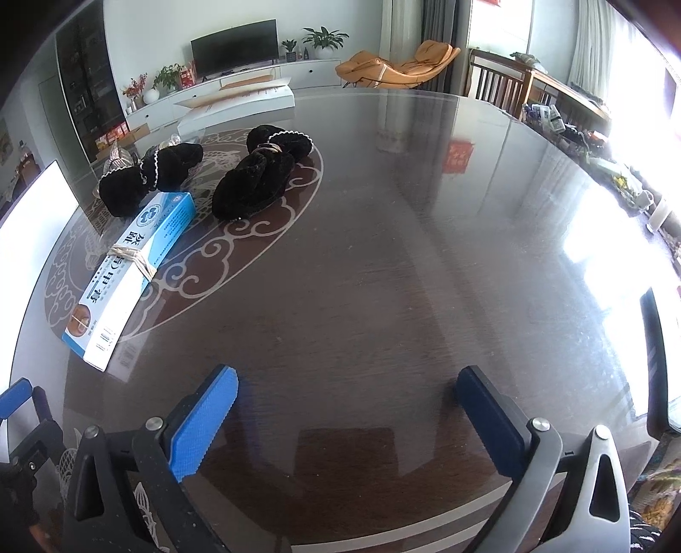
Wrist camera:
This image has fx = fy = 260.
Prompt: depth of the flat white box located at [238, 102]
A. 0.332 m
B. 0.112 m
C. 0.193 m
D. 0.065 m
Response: A. 0.332 m

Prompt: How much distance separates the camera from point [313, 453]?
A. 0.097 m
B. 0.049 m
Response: A. 0.097 m

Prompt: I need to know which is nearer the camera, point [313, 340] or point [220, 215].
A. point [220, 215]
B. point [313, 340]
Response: B. point [313, 340]

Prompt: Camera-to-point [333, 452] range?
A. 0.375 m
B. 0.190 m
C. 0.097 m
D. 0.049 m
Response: C. 0.097 m

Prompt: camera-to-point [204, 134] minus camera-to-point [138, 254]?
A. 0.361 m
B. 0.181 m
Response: B. 0.181 m

